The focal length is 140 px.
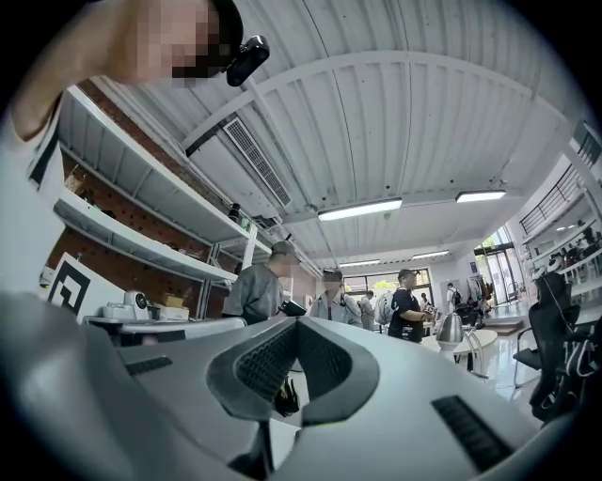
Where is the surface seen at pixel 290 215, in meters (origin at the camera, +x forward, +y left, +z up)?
(2.558, 0.175, 0.553)

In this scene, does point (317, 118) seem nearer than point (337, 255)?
Yes

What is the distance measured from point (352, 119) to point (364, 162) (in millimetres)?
565

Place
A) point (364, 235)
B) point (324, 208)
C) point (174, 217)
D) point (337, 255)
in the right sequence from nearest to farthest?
point (174, 217) → point (324, 208) → point (364, 235) → point (337, 255)

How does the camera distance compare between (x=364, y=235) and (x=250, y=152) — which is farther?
(x=364, y=235)

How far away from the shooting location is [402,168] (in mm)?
1518

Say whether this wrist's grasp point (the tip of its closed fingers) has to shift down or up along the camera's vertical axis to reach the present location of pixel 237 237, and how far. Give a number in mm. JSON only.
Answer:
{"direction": "up", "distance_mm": 136}

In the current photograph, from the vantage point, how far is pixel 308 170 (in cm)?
173.8

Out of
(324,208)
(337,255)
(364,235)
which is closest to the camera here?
(324,208)

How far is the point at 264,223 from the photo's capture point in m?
2.303

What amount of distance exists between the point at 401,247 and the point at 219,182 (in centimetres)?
407.7

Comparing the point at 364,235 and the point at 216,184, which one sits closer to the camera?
the point at 216,184

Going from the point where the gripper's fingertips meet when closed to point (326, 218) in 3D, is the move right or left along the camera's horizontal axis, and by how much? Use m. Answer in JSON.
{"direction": "right", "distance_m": 0.403}

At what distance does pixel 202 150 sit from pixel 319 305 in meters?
1.971

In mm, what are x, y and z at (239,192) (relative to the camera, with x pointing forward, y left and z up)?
(1708, 791, 704)

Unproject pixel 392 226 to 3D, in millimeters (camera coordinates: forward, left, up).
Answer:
(2688, -1983, 402)

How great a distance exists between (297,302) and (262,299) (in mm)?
1954

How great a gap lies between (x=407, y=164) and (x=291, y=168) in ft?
5.154

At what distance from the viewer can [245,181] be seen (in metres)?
1.559

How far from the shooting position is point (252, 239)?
4.427 ft

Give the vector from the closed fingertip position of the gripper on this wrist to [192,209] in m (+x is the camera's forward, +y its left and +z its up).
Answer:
(0.824, 0.829, 0.332)

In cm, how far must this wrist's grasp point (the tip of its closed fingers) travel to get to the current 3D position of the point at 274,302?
89.3

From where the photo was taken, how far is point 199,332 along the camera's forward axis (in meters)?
0.094

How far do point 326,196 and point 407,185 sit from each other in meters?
1.286

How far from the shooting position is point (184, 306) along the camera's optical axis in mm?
1121

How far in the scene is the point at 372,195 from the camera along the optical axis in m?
2.043

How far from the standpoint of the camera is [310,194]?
6.060ft
